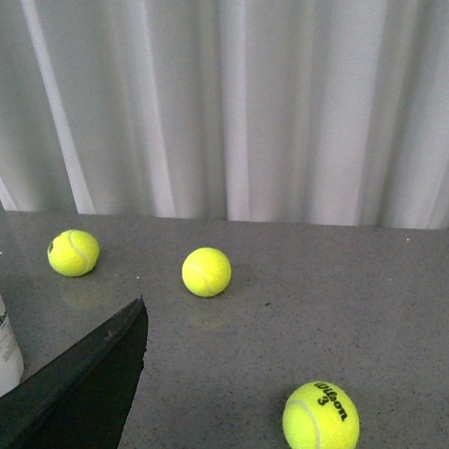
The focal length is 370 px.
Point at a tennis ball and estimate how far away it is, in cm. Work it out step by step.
Position in the image: (321, 420)
Edges: (283, 415), (357, 415)
Apparent span = 357 - 283 = 74 px
True span ≈ 6.4 cm
Distance from the camera = focal length · true span / apparent span = 370 · 6.4 / 74 = 32.0 cm
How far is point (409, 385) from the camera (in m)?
0.401
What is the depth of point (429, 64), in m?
0.576
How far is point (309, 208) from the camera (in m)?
0.717
